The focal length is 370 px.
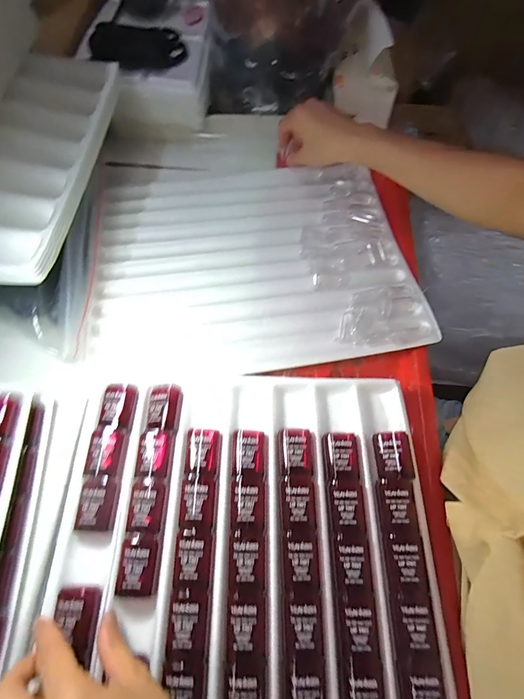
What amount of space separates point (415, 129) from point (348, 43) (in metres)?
0.848

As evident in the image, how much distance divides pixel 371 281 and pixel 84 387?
0.353 metres

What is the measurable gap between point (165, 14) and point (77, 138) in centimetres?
35.9

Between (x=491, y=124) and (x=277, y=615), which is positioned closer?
(x=277, y=615)

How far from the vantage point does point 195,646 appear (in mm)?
265

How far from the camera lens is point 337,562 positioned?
0.294 meters

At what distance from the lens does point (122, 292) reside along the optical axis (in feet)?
1.457

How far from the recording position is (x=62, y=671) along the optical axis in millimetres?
221

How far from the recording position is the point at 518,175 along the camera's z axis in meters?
0.366

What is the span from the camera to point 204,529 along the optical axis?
298 mm

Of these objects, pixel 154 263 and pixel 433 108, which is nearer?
pixel 154 263

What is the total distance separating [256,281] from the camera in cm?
46.3

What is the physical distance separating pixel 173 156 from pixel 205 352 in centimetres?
33.5

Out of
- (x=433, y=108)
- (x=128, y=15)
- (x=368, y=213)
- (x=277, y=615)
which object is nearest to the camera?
(x=277, y=615)

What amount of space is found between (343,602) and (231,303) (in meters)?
0.307

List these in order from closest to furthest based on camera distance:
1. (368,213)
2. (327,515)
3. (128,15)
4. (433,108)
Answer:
(327,515), (368,213), (128,15), (433,108)

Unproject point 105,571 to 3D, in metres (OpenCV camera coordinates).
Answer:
(-0.128, 0.183, 0.305)

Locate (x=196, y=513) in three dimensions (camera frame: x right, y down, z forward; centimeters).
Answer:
(-5.3, 13.3, 30.1)

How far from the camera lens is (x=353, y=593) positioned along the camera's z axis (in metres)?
0.286

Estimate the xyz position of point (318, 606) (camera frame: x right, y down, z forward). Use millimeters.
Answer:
(42, 192, 280)

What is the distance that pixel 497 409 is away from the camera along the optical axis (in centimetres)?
33.5

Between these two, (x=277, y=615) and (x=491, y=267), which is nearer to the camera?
(x=277, y=615)

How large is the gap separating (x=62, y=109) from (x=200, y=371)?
336mm
